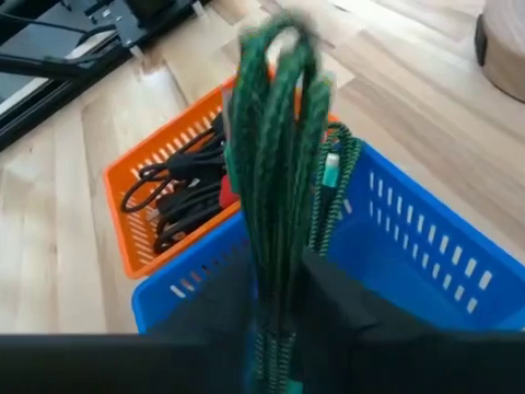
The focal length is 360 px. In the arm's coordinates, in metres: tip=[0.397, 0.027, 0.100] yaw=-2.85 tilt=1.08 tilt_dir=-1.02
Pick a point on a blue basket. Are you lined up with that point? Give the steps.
Blue basket: at (416, 252)
Going straight down, the gripper lands at: (271, 259)
Error right in the picture ≈ 0.046 m
Error up in the picture ≈ 0.038 m
Picture right, in the arm's axes = (cos(yaw), sin(yaw)) = (cos(-2.85), sin(-2.85)) = (-0.958, -0.287)
Picture up, in the arm's axes = (-sin(yaw), cos(yaw)) = (0.287, -0.958)
Move = error right × picture right + error up × picture up = 0.046 × (-0.958, -0.287) + 0.038 × (0.287, -0.958) = (-0.033, -0.050) m
New position = tip + move = (0.397, 0.027) + (-0.033, -0.050) = (0.364, -0.023) m
Distance to move = √((-0.033)² + (-0.050)²) = 0.060 m
Lined up (within 0.02 m)? 0.060 ≥ 0.02, so no
